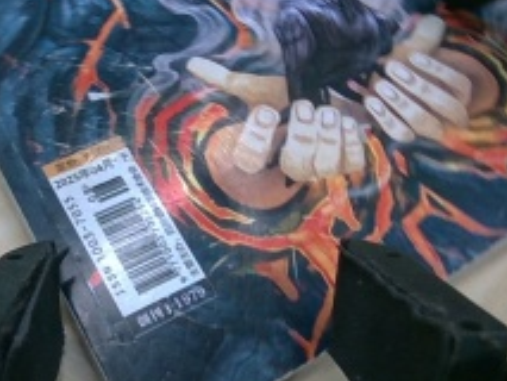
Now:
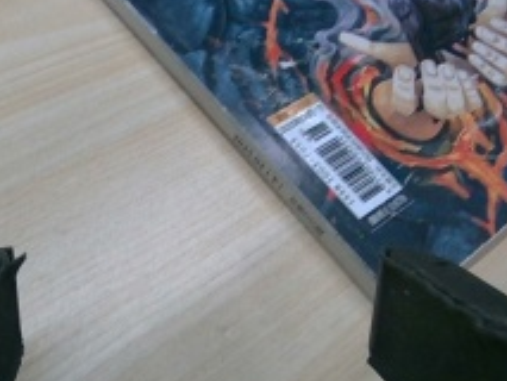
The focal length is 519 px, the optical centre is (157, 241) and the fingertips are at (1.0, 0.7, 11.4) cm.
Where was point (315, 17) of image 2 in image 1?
[163, 37]
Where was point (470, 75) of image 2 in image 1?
[359, 124]
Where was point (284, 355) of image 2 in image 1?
out of view
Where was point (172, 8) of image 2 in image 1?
out of view
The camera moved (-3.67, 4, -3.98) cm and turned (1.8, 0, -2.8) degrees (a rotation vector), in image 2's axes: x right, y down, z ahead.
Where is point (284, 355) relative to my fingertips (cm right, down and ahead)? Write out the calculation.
Match in image 1: out of view, so can't triangulate
Estimated depth: about 12.9 cm
Right of the camera = (x - centre x) * depth / focal length = (284 - 157) * 12.9 / 519 = 3.2 cm
Down from the camera = (y - centre y) * depth / focal length = (355 - 241) * 12.9 / 519 = 2.8 cm
From the fingertips = (right, down, depth) - fingertips = (3.2, 2.8, 12.9) - (1.0, 0.7, 11.4) = (2.2, 2.1, 1.5) cm
Between the fingers? no
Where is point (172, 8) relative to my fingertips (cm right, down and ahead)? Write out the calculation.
Match in image 1: out of view, so can't triangulate
Estimated depth: about 16.7 cm
Right of the camera = (x - centre x) * depth / focal length = (172 - 157) * 16.7 / 519 = 0.5 cm
Down from the camera = (y - centre y) * depth / focal length = (8 - 241) * 16.7 / 519 = -7.5 cm
From the fingertips = (right, down, depth) - fingertips = (0.5, -7.5, 16.7) - (1.0, 0.7, 11.4) = (-0.5, -8.2, 5.3) cm
Between the fingers? no
